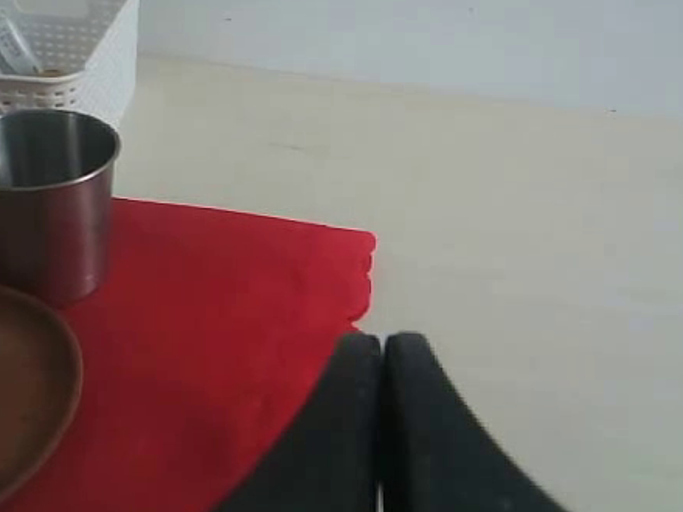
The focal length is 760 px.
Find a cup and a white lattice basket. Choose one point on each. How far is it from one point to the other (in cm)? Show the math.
Cup: pixel (33, 171), depth ≈ 41.1 cm
White lattice basket: pixel (75, 13), depth ≈ 61.6 cm
Gap across the image ≈ 14.0 cm
Depth gap = 61.6 - 41.1 = 20.5 cm
Distance = √(gap across the image² + depth gap²) = √(14.0² + 20.5²) = 24.8 cm
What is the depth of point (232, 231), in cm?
44.8
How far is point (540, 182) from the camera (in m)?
0.579
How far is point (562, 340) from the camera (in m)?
0.429
